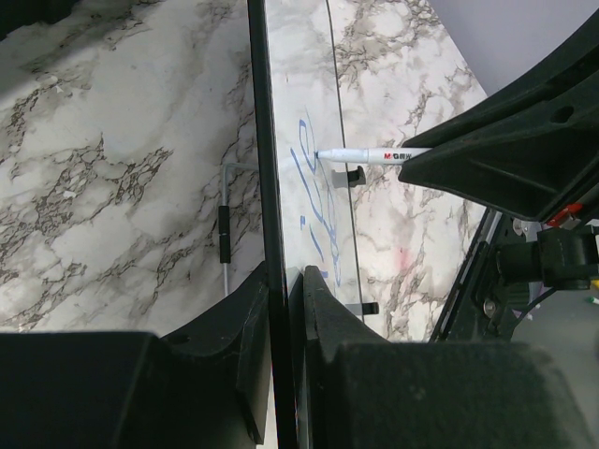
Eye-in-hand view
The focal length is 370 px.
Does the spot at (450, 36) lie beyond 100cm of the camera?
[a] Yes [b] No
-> [b]
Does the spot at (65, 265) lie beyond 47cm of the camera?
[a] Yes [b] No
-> [b]
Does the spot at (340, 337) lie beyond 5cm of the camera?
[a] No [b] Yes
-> [b]
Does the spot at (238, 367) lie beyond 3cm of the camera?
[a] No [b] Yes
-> [b]
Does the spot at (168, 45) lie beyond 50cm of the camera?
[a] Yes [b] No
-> [b]
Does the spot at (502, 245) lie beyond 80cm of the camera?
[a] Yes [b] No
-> [b]
